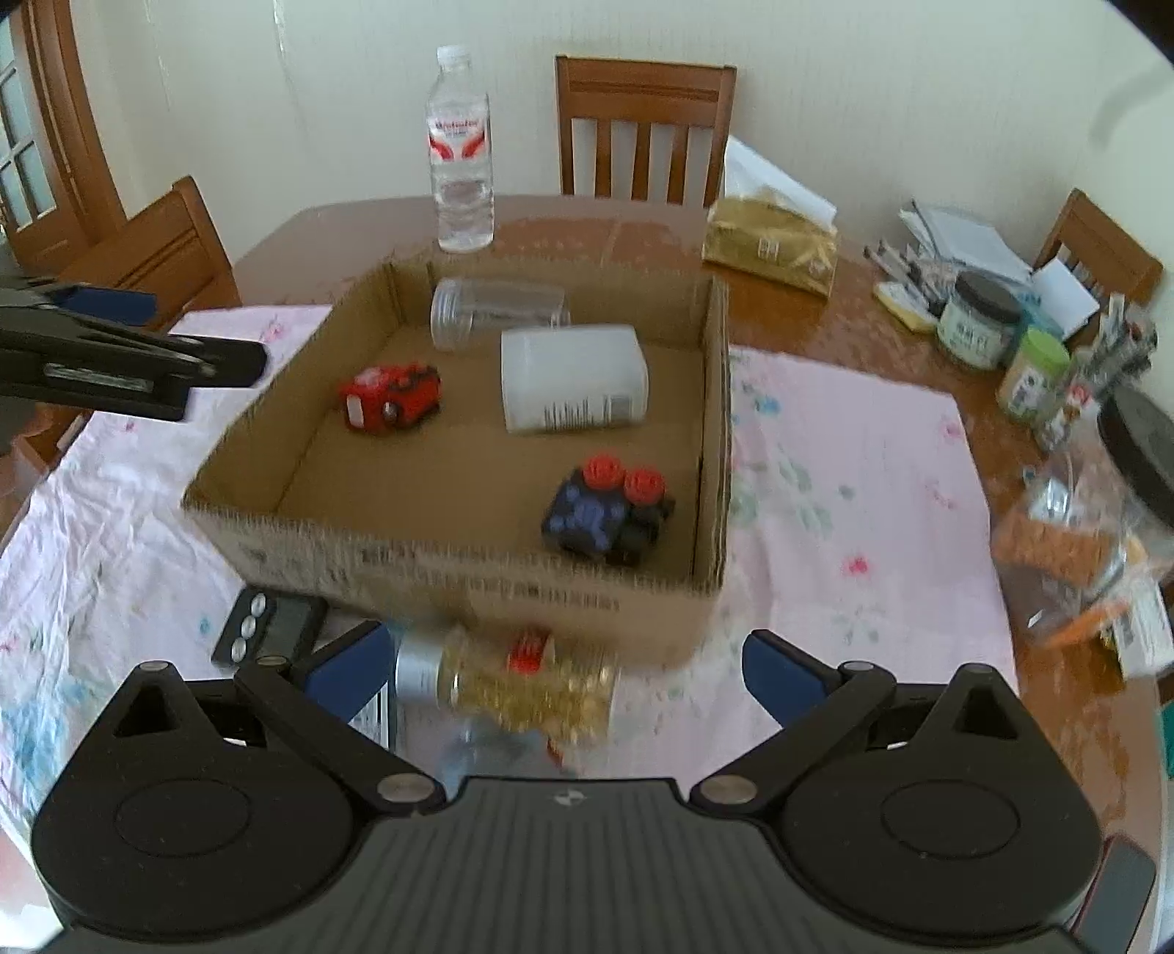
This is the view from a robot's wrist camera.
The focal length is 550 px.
[request] If a label said the cardboard box at column 425, row 518 is shorter than the white container at column 564, row 379, would the label be inaccurate?
[reply] yes
[request] Should a claim that the white container at column 564, row 379 takes up more space than the cardboard box at column 425, row 518 be corrected?
[reply] yes
[request] Is more or less of the red toy car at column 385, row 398 found on the photo's left half than on its right half?
[reply] more
